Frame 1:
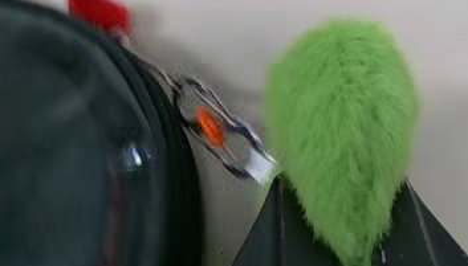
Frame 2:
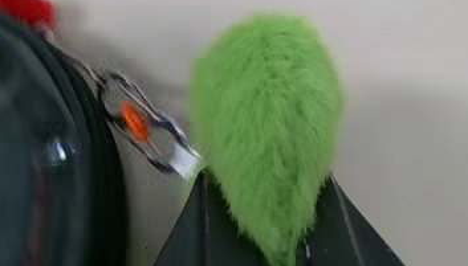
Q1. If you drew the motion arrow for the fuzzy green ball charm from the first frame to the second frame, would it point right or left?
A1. Left.

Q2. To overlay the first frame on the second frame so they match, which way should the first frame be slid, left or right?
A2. Left.

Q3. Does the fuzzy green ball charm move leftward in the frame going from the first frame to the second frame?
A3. Yes.

